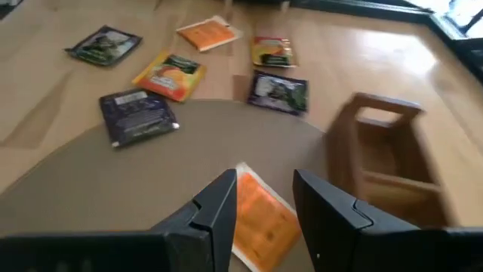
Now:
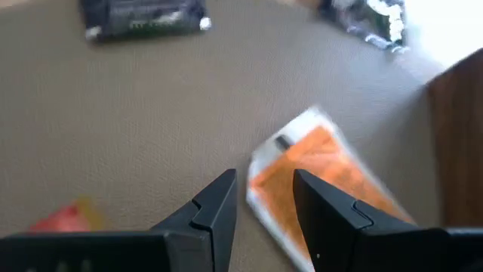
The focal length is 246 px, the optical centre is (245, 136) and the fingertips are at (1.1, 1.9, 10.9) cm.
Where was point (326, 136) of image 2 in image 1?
[251, 181]
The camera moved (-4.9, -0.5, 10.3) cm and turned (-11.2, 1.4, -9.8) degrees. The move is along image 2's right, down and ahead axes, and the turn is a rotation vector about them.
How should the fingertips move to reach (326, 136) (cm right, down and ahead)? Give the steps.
Match in image 1: (251, 181)
Lens distortion: small
With the camera's turn undone = (251, 181) rotated by (11.2, -1.4, 9.8) degrees = (241, 132)
Parallax in x = 241 - 326 = -85 px
Pixels from centre = 241 - 245 = -4 px
Depth = (focal length · move right - pixels from centre · move ahead) / parallax = (246 · (-4.9) - (-4) · 10.3) / (-85) = (-1205.4 - (-41.2)) / (-85) = -1164.2 / (-85) = 13.7 cm
Right of the camera = (x - centre x) · depth / focal length = (326 - 245) · 13.7 / 246 = 4.5 cm
Down from the camera = (y - centre y) · depth / focal length = (136 - 136) · 13.7 / 246 = 0.0 cm
From the fingertips = (right, down, depth) - fingertips = (4.5, 0.0, 13.7) - (1.1, 1.9, 10.9) = (3.4, -1.9, 2.8) cm
Between the fingers? no
